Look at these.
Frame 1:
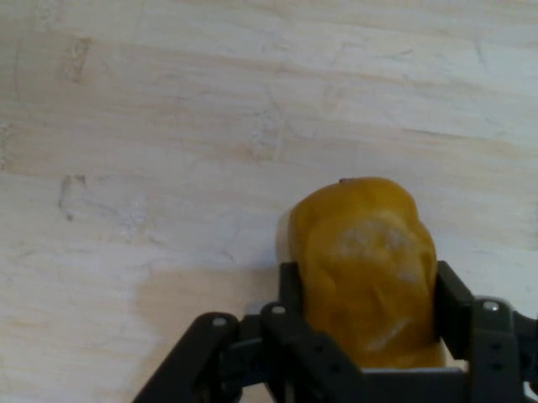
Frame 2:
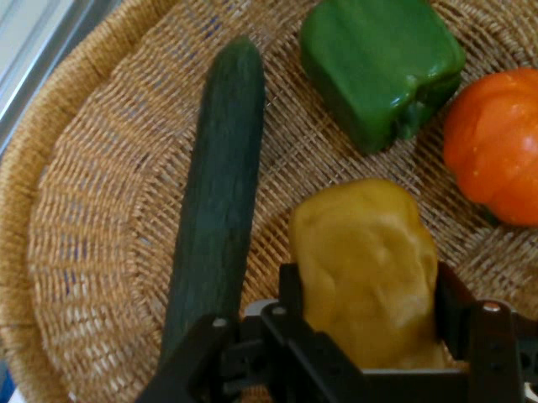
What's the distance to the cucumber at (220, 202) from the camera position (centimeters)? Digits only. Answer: 28.3
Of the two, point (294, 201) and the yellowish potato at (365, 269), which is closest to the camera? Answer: yellowish potato at (365, 269)
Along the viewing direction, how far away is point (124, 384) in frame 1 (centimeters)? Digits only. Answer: 22.3
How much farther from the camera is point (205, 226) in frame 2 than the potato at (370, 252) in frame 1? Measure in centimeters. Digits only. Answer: 11.5
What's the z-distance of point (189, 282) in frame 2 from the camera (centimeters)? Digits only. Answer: 27.1
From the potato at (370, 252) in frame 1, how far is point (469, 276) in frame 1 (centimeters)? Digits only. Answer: 8.6
